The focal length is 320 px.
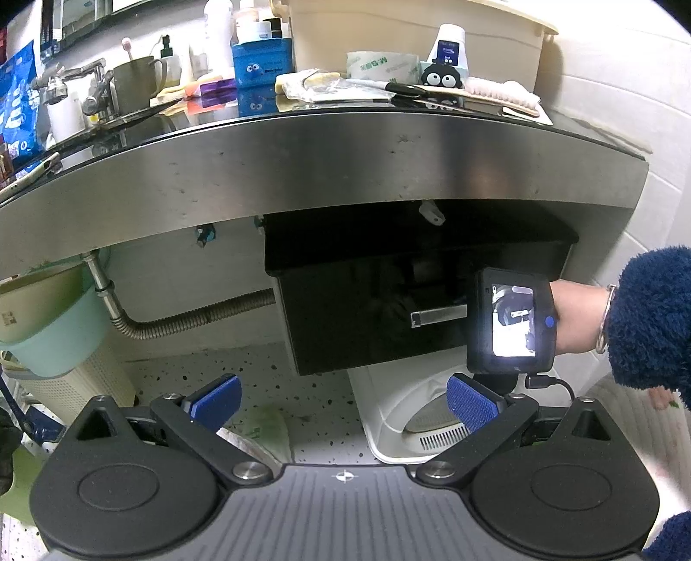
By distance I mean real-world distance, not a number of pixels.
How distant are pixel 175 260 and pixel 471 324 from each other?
0.765 meters

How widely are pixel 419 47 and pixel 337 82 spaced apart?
0.203 meters

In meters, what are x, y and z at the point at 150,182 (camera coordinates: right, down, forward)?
(-0.137, -0.083, 0.183)

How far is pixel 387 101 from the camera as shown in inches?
8.39

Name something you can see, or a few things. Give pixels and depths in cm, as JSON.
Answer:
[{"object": "handle bar", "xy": [439, 317], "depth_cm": 40.2}, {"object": "drawer", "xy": [389, 311], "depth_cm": 40.7}, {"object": "steel counter", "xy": [328, 168], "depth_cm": 21.0}]

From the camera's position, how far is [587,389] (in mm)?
376

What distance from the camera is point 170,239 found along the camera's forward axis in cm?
72.3

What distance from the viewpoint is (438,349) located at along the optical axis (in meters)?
0.475

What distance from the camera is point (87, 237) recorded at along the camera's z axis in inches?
7.62

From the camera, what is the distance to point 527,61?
0.334 meters

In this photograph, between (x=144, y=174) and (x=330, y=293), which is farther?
(x=330, y=293)

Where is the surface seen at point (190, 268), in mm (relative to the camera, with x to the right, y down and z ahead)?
(-418, -88, 785)

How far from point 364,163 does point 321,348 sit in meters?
0.277

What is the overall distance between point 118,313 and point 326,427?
59.2 cm

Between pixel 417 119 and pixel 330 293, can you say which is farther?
pixel 330 293

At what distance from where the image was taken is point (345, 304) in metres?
0.389

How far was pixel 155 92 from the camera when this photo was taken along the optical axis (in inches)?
17.94

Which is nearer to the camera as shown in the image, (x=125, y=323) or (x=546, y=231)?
(x=546, y=231)
